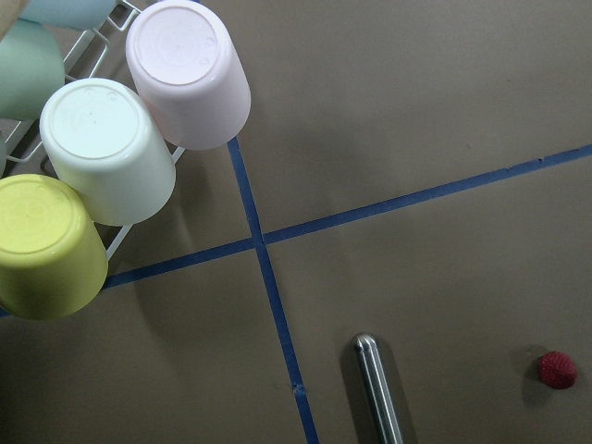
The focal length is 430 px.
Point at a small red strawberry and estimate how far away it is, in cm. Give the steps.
Position in the image: (558, 372)
Edges: (557, 351), (557, 388)
Apparent size = 388 - 351 = 37 px
True size: about 3.0 cm
Distance from the camera = focal length * true size / apparent size = 430 * 3.0 / 37 = 34.9 cm
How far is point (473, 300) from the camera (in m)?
0.382
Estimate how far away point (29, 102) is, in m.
0.293
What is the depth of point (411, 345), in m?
0.379
